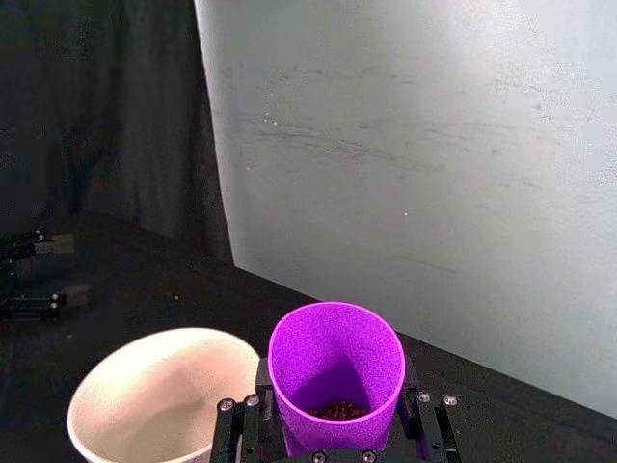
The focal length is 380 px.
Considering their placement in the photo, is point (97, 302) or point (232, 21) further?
point (232, 21)

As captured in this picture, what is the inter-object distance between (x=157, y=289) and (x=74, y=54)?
531 millimetres

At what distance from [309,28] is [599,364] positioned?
2.560 feet

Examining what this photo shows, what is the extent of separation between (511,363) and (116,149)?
0.929 m

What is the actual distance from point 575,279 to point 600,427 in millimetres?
321

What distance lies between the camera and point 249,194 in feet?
3.150

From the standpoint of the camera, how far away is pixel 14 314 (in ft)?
1.075

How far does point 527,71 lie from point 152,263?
25.20 inches

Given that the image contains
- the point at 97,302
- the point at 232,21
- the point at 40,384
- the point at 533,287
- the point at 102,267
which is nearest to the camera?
the point at 40,384

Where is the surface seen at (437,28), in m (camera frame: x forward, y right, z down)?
(0.601, 0.206, -0.325)

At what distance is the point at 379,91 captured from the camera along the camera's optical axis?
2.247 ft

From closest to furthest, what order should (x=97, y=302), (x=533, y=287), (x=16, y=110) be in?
(x=97, y=302), (x=533, y=287), (x=16, y=110)

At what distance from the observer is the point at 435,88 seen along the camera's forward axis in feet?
2.064

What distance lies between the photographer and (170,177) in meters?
0.912

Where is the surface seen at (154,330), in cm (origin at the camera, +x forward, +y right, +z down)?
(45.9, -18.6, 12.0)

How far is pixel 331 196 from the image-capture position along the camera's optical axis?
2.681 feet

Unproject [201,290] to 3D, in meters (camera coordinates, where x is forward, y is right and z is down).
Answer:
(0.537, -0.150, 0.083)

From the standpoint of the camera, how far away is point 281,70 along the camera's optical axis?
2.605 ft

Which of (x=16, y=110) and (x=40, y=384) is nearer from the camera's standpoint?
(x=40, y=384)

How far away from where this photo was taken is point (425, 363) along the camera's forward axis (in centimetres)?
41.2

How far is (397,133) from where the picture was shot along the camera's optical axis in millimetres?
690

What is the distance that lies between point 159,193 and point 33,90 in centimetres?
31.5

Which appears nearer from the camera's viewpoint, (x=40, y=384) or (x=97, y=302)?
(x=40, y=384)
